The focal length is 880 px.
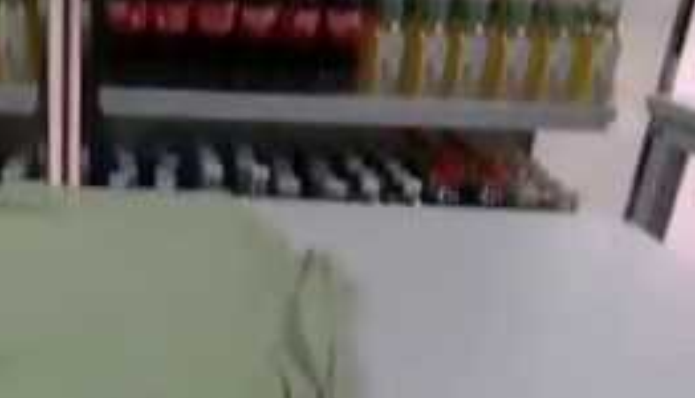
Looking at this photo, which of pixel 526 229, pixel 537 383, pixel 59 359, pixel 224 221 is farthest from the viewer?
pixel 526 229

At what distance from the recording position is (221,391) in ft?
1.284

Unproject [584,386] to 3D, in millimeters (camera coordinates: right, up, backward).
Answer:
(116, -94, -459)

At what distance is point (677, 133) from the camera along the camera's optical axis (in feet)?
4.641

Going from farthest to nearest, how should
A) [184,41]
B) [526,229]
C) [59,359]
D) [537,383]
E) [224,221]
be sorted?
[184,41], [526,229], [224,221], [537,383], [59,359]

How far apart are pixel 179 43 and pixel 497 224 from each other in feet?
2.926

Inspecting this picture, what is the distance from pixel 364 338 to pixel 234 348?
0.257ft

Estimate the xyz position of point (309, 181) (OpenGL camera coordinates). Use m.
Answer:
(-0.075, 0.029, -1.613)

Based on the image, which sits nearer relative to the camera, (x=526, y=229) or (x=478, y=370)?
(x=478, y=370)

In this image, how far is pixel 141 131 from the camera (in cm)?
168.7

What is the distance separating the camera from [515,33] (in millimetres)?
1569

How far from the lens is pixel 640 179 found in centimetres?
158.1

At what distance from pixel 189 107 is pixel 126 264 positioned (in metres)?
0.946

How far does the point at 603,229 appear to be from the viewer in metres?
0.726

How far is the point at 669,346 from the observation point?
522 mm

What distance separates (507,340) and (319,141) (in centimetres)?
130.6

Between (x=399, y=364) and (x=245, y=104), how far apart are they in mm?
1055

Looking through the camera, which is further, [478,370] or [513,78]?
[513,78]

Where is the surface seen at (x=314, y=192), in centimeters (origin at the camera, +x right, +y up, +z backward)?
(-6.4, 1.0, -157.7)

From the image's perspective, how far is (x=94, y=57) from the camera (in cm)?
135.2

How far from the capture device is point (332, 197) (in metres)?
1.558

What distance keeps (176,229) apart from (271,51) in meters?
0.947
